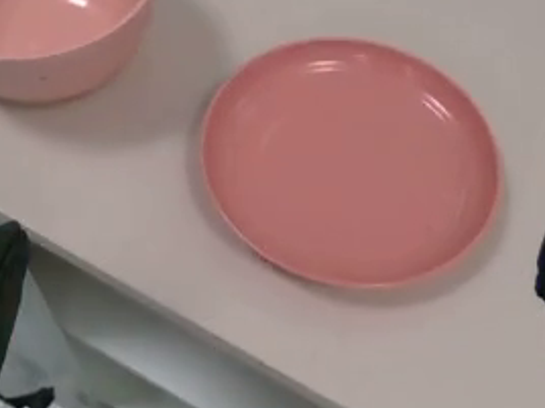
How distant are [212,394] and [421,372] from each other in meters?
0.378

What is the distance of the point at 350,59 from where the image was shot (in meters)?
0.426

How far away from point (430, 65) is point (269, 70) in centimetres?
9.9

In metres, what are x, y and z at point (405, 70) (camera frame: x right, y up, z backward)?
(0.081, 0.082, -0.423)

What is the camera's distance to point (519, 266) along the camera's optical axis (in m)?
0.373

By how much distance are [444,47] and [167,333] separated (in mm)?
409

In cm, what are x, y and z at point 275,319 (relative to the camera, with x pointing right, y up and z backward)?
(0.1, -6.1, -34.5)

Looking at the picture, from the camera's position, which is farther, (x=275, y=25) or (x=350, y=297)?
(x=275, y=25)

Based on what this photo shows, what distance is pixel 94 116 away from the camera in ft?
1.326

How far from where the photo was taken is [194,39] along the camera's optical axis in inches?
17.41

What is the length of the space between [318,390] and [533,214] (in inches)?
6.61

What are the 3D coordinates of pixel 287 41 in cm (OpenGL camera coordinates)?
(0.8, 10.6, -44.7)

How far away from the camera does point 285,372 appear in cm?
33.1

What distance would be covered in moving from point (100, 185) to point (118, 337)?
35.7 cm

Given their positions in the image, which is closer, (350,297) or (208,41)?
(350,297)

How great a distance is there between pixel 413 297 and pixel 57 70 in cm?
22.5

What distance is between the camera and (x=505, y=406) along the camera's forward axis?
330 millimetres

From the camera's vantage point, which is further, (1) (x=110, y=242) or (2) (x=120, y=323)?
(2) (x=120, y=323)

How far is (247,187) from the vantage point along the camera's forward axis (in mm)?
388

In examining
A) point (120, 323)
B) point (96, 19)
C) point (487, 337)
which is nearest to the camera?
point (487, 337)

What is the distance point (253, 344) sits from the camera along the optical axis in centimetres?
33.7

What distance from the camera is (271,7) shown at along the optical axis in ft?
1.517

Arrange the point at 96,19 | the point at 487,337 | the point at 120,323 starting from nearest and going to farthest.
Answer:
the point at 487,337
the point at 96,19
the point at 120,323
